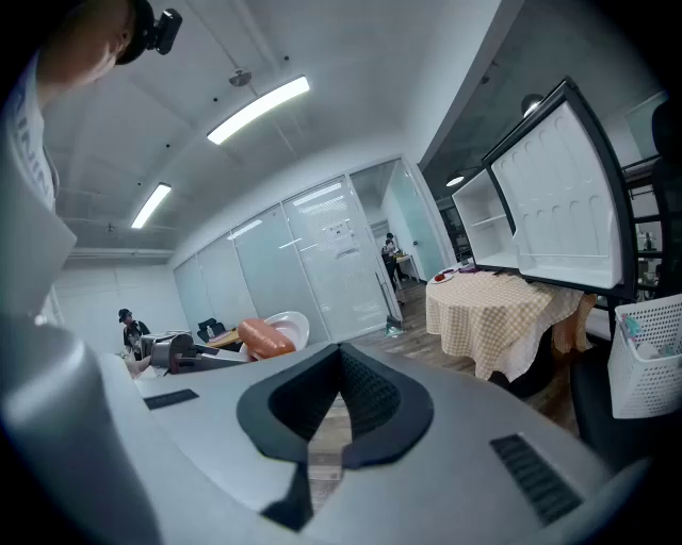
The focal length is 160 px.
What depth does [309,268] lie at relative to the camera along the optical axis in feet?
7.13

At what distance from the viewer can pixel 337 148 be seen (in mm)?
1980

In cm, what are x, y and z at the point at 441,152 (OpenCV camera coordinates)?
(183.8, -218.3, 232.4)

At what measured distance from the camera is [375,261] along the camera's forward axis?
6.802 ft

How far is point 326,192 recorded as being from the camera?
2.08 metres

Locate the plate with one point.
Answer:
(286, 323)

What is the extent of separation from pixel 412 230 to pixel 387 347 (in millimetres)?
2016

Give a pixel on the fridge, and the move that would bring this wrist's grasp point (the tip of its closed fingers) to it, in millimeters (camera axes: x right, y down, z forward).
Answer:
[480,230], offset (722, -261, 572)

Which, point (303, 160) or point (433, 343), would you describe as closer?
point (433, 343)

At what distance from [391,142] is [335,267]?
1.96 m

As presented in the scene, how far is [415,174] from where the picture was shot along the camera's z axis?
1881 mm

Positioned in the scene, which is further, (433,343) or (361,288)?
(361,288)

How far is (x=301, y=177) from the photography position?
6.824 feet

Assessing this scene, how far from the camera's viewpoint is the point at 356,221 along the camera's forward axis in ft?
6.78

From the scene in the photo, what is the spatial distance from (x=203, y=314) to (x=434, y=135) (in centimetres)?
447.0

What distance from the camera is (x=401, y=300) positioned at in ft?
9.59

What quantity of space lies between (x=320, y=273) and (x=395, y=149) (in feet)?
6.66

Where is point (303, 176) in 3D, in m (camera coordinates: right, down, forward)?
(-0.559, -1.341, 2.076)

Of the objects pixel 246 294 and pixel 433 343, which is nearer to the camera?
pixel 433 343
